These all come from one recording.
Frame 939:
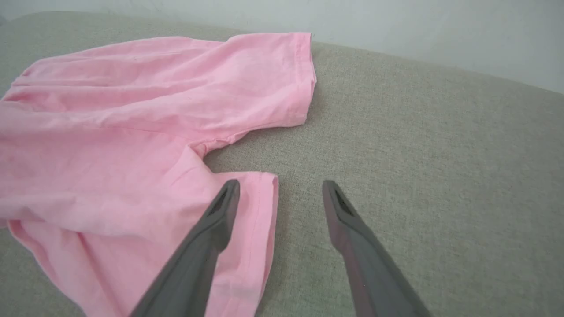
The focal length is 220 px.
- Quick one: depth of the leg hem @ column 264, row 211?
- It's about 16.2 cm away.
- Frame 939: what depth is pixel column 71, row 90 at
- About 20.5 cm.
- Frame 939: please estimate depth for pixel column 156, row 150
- Depth: 18.9 cm.
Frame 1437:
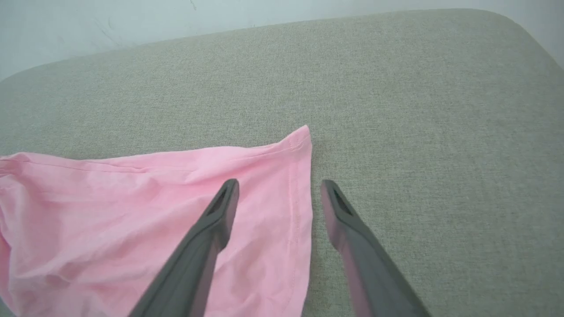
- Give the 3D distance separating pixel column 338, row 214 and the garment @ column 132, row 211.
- ~19.5 cm
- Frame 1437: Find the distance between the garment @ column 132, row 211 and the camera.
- That's 19.8 cm.
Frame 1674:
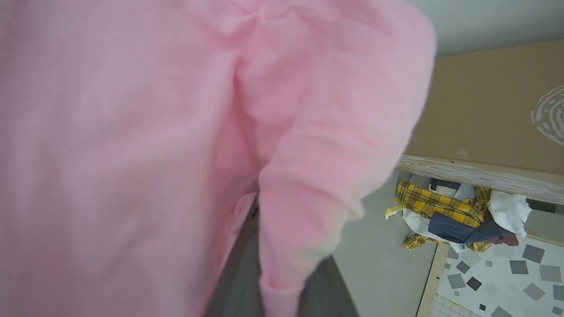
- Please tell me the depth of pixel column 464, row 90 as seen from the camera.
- Roughly 49.7 cm from the viewpoint.
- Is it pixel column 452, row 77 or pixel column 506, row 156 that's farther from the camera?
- It's pixel column 452, row 77.
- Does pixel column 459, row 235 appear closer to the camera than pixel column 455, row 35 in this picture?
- no
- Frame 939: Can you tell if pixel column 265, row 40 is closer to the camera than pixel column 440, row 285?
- no
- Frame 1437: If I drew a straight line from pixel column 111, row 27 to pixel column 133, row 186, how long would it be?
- I get 55.8 cm.
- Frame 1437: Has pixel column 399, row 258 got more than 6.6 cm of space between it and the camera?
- yes
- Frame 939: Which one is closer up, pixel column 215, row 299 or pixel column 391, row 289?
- pixel column 391, row 289
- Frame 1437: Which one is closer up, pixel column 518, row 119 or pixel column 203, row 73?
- Pixel column 518, row 119 sits closer.
